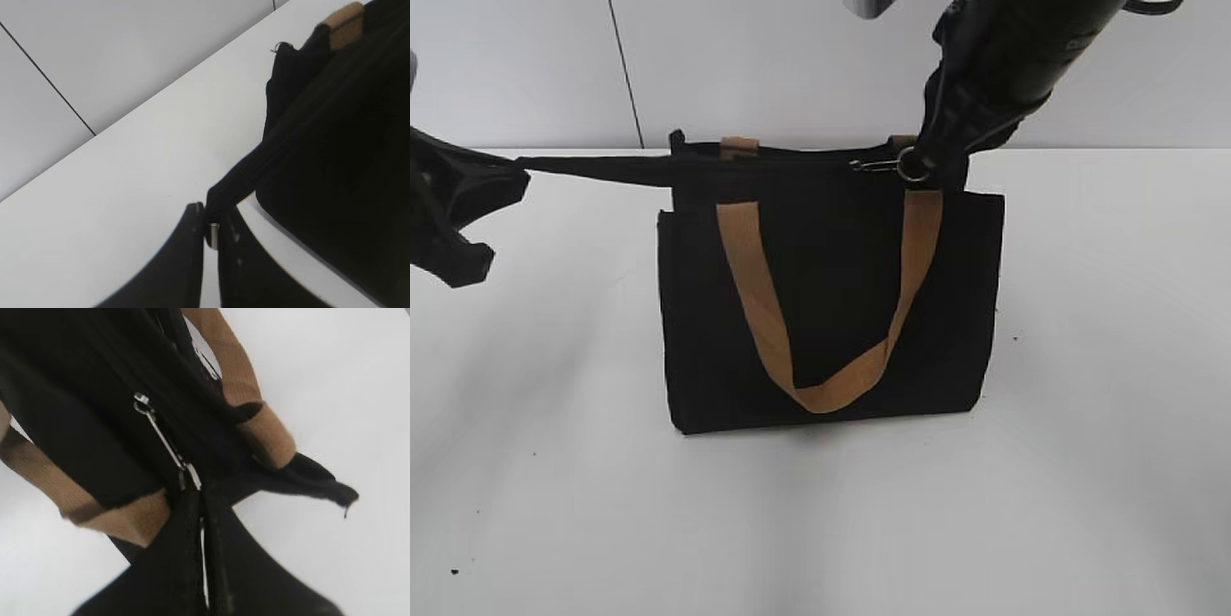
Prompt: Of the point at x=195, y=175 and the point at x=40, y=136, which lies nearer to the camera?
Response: the point at x=195, y=175

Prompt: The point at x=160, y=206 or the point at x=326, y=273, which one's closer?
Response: the point at x=326, y=273

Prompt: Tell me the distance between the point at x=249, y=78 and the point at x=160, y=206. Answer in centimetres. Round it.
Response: 24 centimetres

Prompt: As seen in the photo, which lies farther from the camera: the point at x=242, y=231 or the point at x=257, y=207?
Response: the point at x=257, y=207

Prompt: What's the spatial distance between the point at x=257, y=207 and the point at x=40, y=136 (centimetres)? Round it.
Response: 34 centimetres

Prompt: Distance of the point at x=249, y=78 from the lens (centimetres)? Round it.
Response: 48 centimetres

